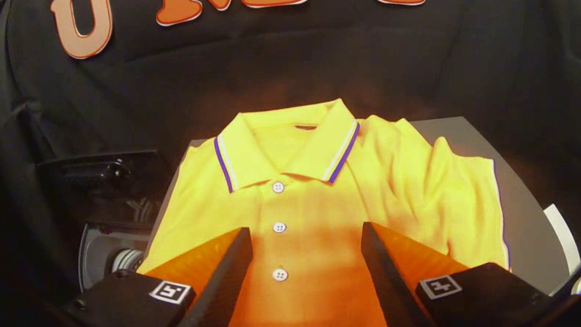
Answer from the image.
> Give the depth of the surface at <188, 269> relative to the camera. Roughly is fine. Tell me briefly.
Maybe 107 mm.
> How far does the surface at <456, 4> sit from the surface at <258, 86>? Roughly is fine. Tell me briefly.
Just about 640 mm.
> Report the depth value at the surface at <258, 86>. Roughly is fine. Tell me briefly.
590 mm.
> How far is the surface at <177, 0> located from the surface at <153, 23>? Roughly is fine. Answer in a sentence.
That's roughly 98 mm.
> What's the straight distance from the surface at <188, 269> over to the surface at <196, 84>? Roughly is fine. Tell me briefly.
Looks like 596 mm.
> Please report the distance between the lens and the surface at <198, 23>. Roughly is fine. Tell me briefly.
Approximately 444 mm.
